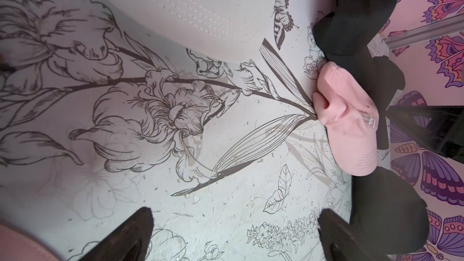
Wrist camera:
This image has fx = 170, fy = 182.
Query: Does nudging the cream-white baseball cap at pixel x=209, y=9 on its right side, as the camera sees it, move it closer or farther, relative to the brim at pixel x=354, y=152?
(A) farther
(B) closer
Result: A
Query: Is this statement true or false: the brim is not to the left of the cream-white baseball cap at pixel x=209, y=9?
(A) false
(B) true
Result: B
Query: A robot must accept the correct claim about distance to the camera. Which does it accept: the brim is nearer or the cream-white baseball cap at pixel x=209, y=9 is nearer?
(A) the cream-white baseball cap is nearer
(B) the brim is nearer
Result: A
Query: Does the cream-white baseball cap at pixel x=209, y=9 fail to be nearer the camera than the brim?
(A) no
(B) yes
Result: A
